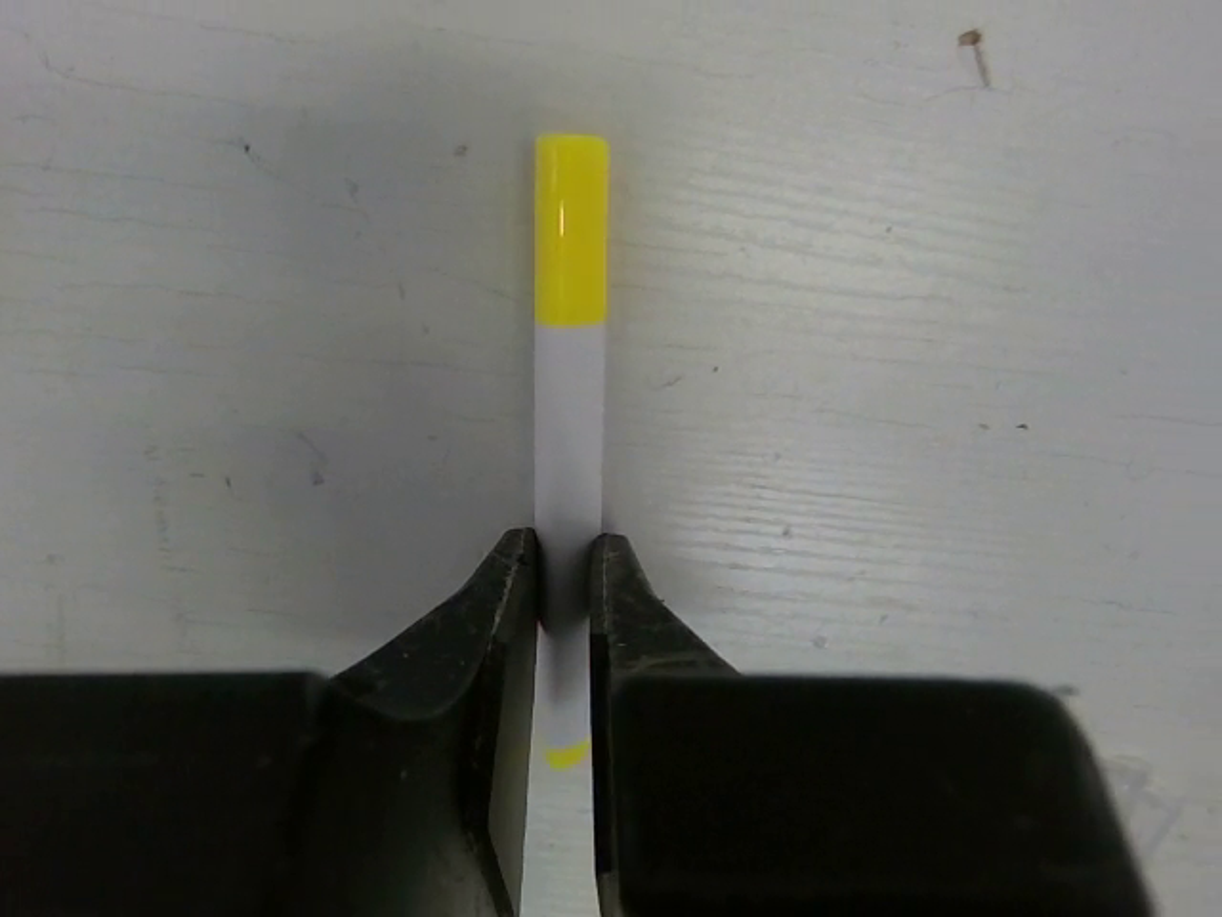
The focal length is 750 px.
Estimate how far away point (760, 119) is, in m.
0.129
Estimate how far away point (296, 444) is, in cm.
14.5
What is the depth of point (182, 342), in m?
0.139
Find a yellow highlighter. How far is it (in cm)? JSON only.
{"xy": [569, 163], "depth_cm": 12.2}
